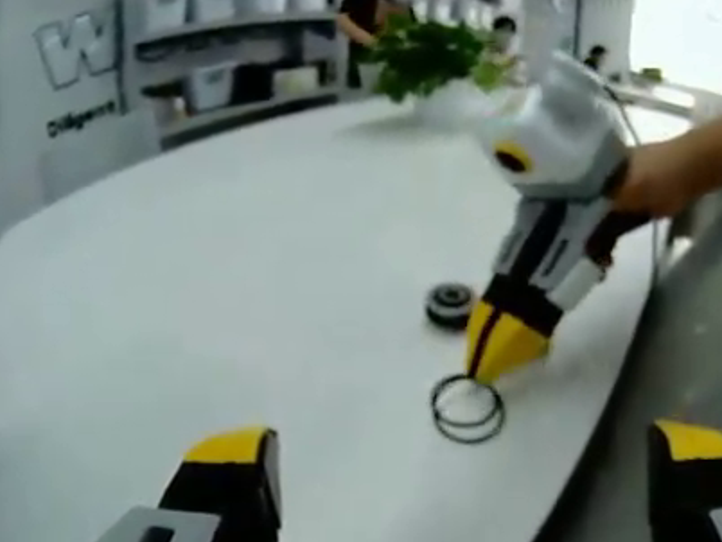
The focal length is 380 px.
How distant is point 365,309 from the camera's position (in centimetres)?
32.8

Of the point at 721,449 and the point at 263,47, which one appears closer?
the point at 721,449

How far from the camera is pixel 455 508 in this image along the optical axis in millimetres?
174

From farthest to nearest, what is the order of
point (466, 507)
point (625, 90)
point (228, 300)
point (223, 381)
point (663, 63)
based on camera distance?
point (663, 63) > point (625, 90) > point (228, 300) > point (223, 381) > point (466, 507)

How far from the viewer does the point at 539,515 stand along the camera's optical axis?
159 mm

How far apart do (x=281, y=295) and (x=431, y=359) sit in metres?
0.160

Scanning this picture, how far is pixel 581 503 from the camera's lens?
0.530ft

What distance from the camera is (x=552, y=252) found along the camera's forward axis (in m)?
0.203

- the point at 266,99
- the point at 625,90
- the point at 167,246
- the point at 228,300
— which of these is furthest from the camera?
the point at 625,90

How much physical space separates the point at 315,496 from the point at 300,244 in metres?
0.294

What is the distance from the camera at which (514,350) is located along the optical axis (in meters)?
0.207

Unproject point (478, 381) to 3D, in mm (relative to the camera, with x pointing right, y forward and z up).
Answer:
(71, 223, -70)

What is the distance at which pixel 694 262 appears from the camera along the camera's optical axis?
24.6 centimetres

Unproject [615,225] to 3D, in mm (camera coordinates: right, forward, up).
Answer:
(148, 187, 27)

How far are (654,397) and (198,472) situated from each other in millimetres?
276

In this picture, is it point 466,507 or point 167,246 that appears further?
point 167,246

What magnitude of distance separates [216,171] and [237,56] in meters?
2.086

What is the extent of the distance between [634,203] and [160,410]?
36.6 centimetres

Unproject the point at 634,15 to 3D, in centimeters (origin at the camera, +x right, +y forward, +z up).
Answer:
(318.3, 302.0, 325.0)

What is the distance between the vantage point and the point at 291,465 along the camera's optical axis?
211 mm

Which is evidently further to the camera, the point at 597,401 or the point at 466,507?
the point at 597,401

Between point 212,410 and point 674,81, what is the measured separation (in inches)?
206.92

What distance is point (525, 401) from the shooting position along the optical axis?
0.225 m
